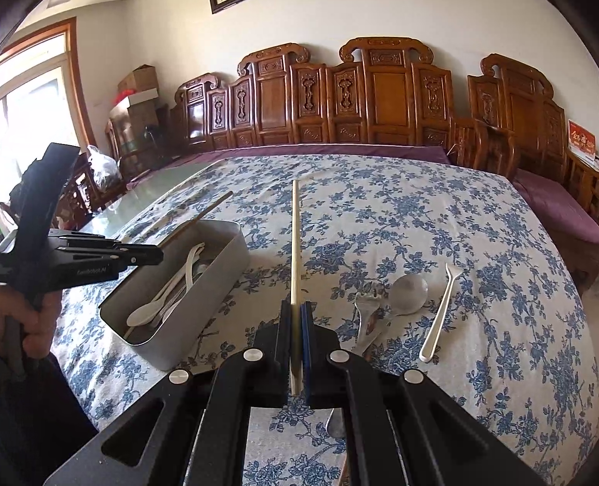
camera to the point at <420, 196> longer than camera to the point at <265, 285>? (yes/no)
Yes
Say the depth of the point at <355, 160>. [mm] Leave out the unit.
621
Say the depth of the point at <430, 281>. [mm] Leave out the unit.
254
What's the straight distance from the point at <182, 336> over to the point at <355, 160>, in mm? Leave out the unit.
594
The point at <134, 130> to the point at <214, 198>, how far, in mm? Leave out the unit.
1716
